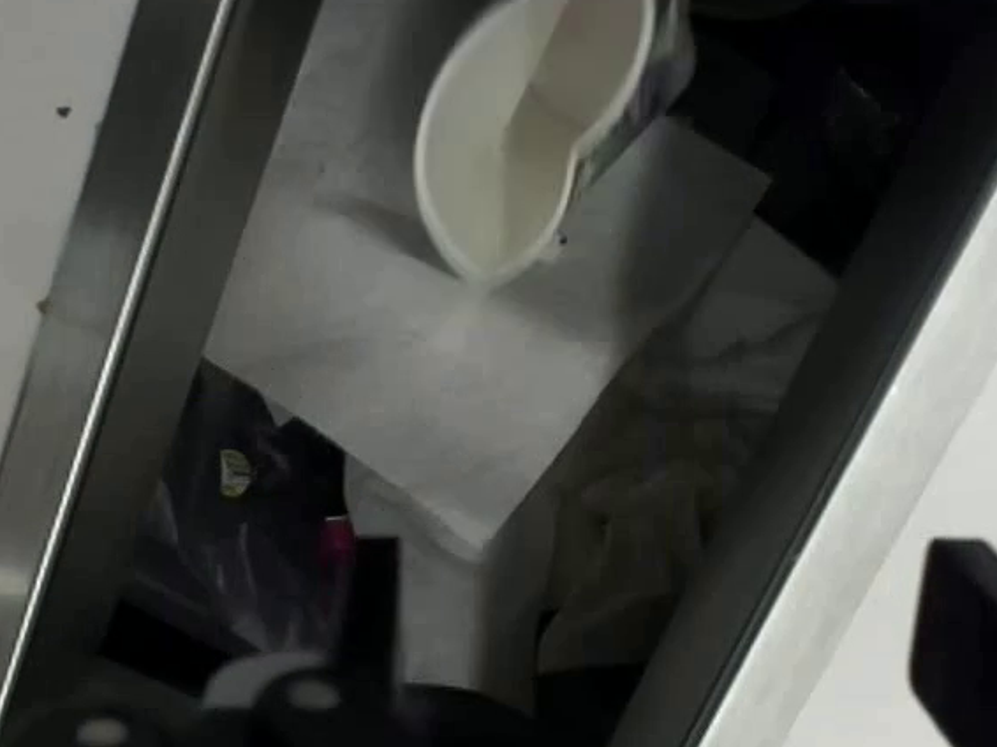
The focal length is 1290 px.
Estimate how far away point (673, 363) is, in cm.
40.2
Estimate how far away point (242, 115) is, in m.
0.298
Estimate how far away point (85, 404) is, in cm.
29.0
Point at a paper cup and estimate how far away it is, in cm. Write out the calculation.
Position in the image: (502, 168)
Opposite edges: (469, 22), (628, 147)
Span in the image = sqrt((628 - 469)**2 + (147 - 22)**2) = 202 px
Actual span ~ 6.2 cm
Depth = focal length * actual span / span in the image = 1290 * 6.2 / 202 = 39.6 cm
